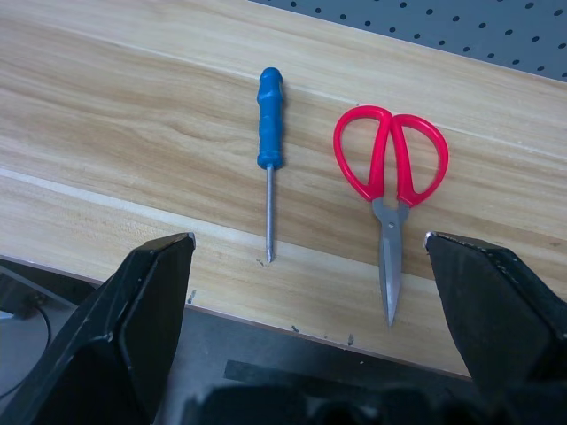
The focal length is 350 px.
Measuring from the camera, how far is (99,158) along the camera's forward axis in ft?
0.820

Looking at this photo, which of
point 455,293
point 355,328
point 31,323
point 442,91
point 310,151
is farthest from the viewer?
point 31,323

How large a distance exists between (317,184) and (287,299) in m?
0.086

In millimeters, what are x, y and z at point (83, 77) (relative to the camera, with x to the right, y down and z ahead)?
(-164, -113, 282)

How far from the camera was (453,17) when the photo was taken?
311 millimetres

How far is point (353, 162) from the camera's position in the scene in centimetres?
26.7

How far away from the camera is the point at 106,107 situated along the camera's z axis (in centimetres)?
27.1

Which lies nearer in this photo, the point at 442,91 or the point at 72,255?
the point at 72,255

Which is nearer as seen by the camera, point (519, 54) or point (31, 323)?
point (519, 54)

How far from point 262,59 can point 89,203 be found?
7.34 inches

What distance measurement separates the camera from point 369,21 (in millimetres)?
335

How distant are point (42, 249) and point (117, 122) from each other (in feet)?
0.350

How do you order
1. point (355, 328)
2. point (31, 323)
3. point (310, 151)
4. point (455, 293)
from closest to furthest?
point (455, 293)
point (355, 328)
point (310, 151)
point (31, 323)

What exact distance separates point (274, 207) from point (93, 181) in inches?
5.05

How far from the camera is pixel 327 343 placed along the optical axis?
0.715ft

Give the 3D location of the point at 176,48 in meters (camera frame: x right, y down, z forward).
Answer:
(-0.094, -0.146, 0.303)

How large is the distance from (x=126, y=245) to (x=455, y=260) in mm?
206

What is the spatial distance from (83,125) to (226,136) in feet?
0.356

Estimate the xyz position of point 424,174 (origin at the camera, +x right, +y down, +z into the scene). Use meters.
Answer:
(0.109, -0.030, 0.266)

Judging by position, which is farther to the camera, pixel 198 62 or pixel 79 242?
pixel 198 62

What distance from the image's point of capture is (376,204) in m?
0.246

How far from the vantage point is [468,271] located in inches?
3.22

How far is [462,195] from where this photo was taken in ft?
0.850
